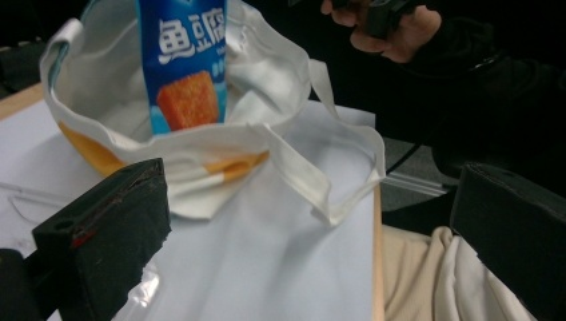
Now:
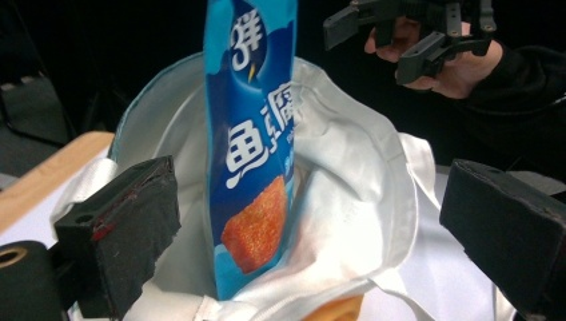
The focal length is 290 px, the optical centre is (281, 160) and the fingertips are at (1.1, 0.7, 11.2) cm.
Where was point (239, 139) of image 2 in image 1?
[170, 32]
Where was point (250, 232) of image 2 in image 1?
[181, 106]
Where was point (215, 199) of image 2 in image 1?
[148, 66]
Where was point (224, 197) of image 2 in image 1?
[157, 68]
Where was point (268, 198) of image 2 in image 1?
[196, 84]
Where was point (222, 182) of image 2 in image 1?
[154, 56]
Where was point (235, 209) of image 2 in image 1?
[166, 80]
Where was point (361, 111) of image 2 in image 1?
[287, 46]
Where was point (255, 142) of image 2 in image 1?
[183, 38]
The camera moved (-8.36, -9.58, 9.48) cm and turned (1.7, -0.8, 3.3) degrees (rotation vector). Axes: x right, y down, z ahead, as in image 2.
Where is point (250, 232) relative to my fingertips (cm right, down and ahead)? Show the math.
In image 1: (181, 106)
Lens distortion: small
With the camera's turn undone = (181, 106) rotated by (-1.7, 0.8, -3.3) degrees = (183, 121)
Shift in y = 121 - 232 = -111 px
Pixels from centre = 121 - 160 = -39 px
Depth = (focal length * move down - pixels from centre * move ahead) / shift = (290 * (-9.58) - (-39) * 9.48) / (-111) = (-2778.2 - (-369.72)) / (-111) = -2408.48 / (-111) = 21.7 cm
Right of the camera = (x - centre x) * depth / focal length = (250 - 281) * 21.7 / 290 = -2.3 cm
Down from the camera = (y - centre y) * depth / focal length = (232 - 160) * 21.7 / 290 = 5.4 cm
From the fingertips = (right, down, depth) - fingertips = (-2.3, 5.4, 21.7) - (1.1, 0.7, 11.2) = (-3.4, 4.7, 10.5) cm
Would the fingertips close on that exact spot? no
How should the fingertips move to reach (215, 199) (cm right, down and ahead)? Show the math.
In image 1: (148, 66)
Lens distortion: small
With the camera's turn undone = (148, 66) rotated by (-1.7, 0.8, -3.3) degrees = (149, 84)
Shift in y = 84 - 199 = -115 px
Pixels from centre = 84 - 160 = -76 px
Depth = (focal length * move down - pixels from centre * move ahead) / shift = (290 * (-9.58) - (-76) * 9.48) / (-115) = (-2778.2 - (-720.48)) / (-115) = -2057.72 / (-115) = 17.9 cm
Right of the camera = (x - centre x) * depth / focal length = (215 - 281) * 17.9 / 290 = -4.1 cm
Down from the camera = (y - centre y) * depth / focal length = (199 - 160) * 17.9 / 290 = 2.4 cm
From the fingertips = (right, down, depth) - fingertips = (-4.1, 2.4, 17.9) - (1.1, 0.7, 11.2) = (-5.2, 1.7, 6.7) cm
Would the fingertips close on that exact spot? no
